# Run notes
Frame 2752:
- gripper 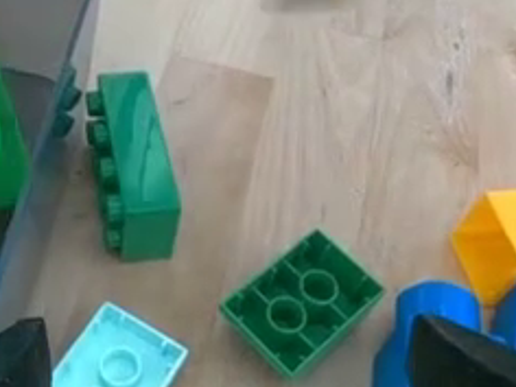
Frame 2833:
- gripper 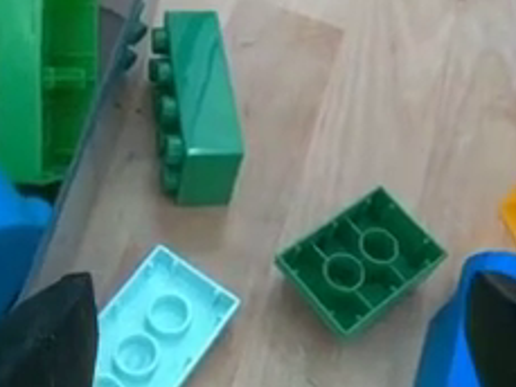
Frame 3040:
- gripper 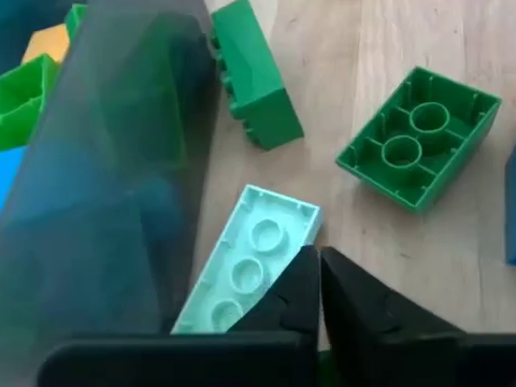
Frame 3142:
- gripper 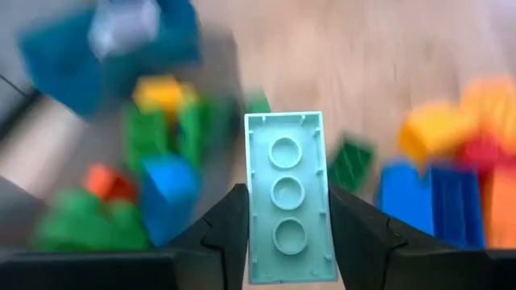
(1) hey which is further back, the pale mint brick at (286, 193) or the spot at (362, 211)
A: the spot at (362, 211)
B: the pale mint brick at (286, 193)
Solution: B
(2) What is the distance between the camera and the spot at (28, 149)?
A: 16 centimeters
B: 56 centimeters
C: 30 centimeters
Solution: C
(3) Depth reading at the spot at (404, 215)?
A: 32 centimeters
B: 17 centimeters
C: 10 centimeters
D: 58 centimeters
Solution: B
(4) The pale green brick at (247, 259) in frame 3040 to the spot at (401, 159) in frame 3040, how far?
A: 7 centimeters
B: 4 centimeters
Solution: A
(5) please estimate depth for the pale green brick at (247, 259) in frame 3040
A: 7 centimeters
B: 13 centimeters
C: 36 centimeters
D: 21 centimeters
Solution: B
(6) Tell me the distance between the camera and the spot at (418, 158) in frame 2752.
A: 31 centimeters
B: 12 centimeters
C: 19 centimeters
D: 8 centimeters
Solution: A
